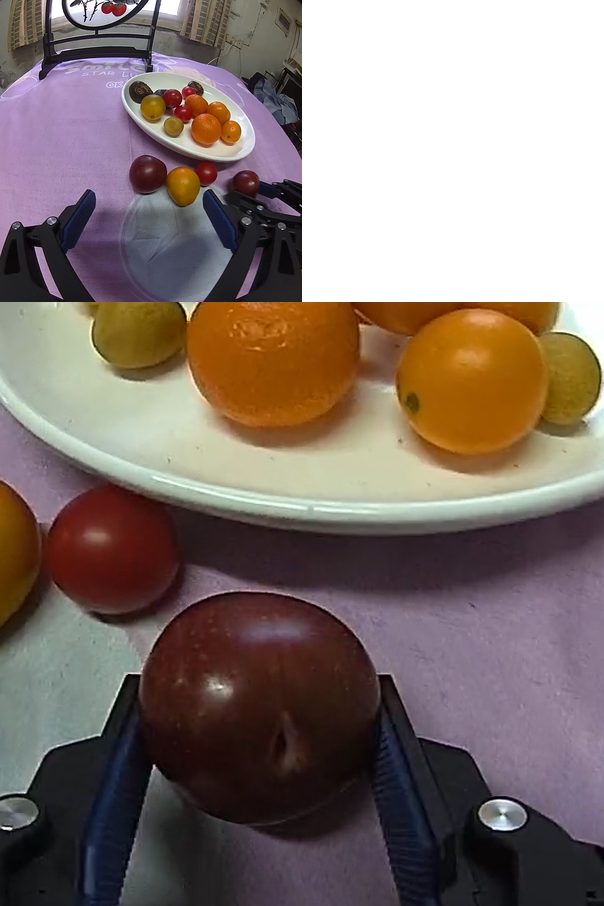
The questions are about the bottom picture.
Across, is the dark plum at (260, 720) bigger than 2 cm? Yes
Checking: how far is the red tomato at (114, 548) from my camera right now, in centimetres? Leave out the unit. 13.8
